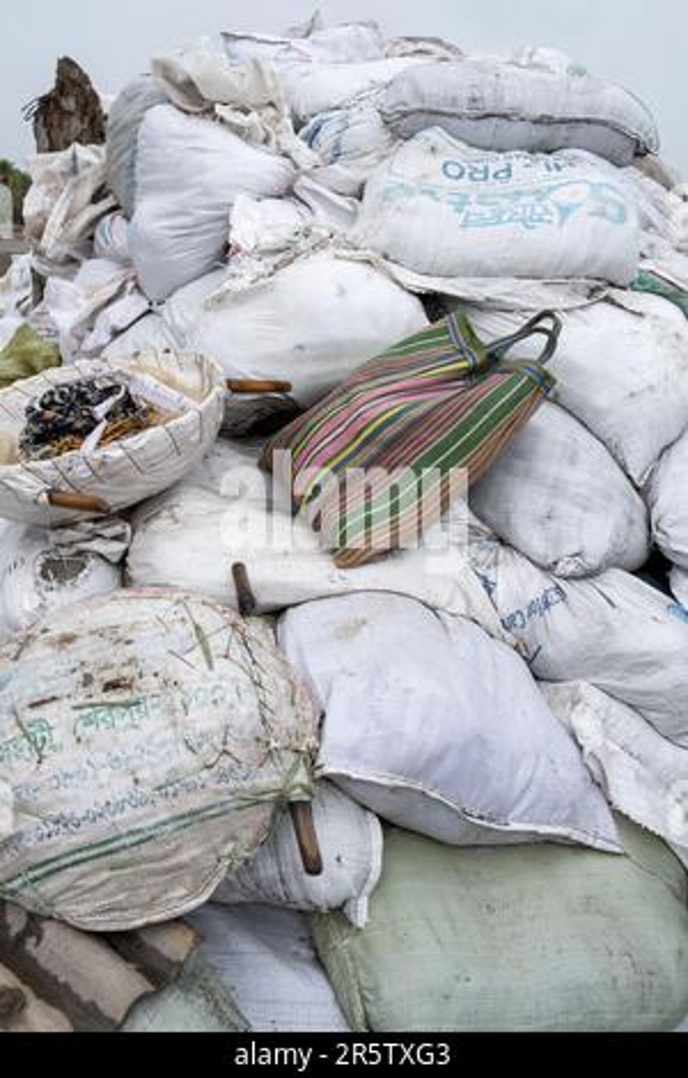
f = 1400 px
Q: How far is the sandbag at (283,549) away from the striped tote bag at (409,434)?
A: approx. 0.30m
